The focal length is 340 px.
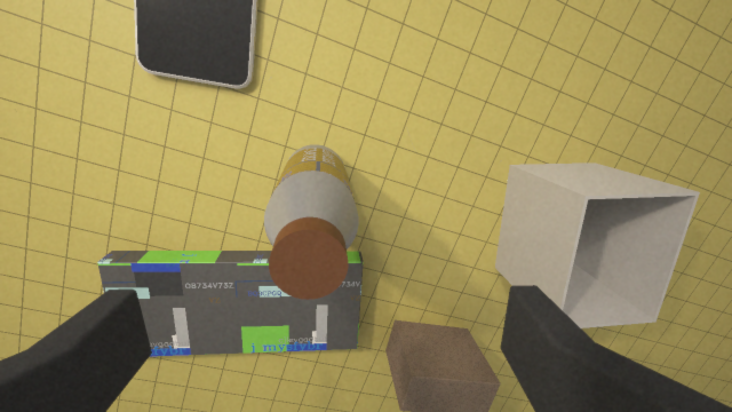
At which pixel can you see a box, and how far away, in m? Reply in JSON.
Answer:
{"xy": [231, 303], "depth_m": 0.270}

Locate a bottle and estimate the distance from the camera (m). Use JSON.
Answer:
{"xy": [311, 239], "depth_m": 0.127}

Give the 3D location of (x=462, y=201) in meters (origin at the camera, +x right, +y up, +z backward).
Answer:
(0.081, 0.003, -0.288)

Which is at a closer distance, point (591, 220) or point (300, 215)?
point (300, 215)

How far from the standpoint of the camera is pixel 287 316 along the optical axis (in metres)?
0.280

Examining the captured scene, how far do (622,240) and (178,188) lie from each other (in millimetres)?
340

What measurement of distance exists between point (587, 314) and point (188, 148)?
31.2 centimetres

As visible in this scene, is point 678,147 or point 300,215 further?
point 678,147

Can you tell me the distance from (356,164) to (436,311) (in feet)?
0.529

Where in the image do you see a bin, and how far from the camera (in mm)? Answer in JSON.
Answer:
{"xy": [609, 244], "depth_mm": 277}

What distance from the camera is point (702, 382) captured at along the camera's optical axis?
1.320ft

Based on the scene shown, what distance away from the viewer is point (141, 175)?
25.0cm

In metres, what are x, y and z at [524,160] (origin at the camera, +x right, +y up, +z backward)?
(0.131, 0.037, -0.283)

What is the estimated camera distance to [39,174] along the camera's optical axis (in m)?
0.242

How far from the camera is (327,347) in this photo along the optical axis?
295 mm

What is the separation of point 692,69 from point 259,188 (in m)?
0.358

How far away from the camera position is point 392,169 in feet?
0.892

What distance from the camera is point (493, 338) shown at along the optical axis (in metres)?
0.341

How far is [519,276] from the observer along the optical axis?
0.897 feet

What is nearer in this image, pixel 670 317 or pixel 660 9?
pixel 660 9
